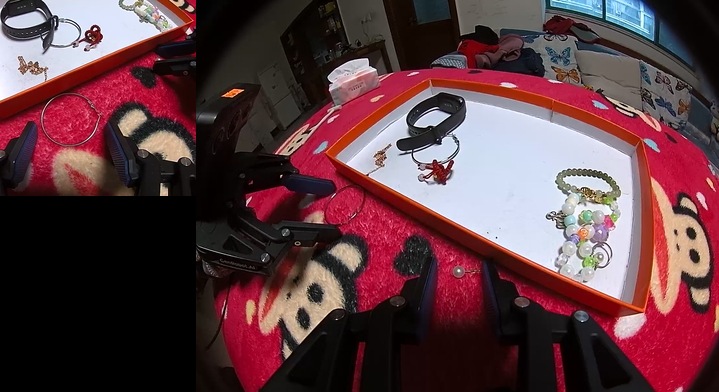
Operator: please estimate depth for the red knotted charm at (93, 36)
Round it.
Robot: 19 centimetres
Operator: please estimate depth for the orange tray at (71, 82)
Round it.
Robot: 15 centimetres
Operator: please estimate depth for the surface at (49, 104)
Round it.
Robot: 15 centimetres
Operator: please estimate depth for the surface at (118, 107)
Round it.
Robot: 16 centimetres
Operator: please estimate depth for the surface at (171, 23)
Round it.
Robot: 26 centimetres
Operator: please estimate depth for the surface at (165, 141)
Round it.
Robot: 15 centimetres
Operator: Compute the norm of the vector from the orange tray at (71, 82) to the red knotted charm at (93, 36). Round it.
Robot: 8 centimetres
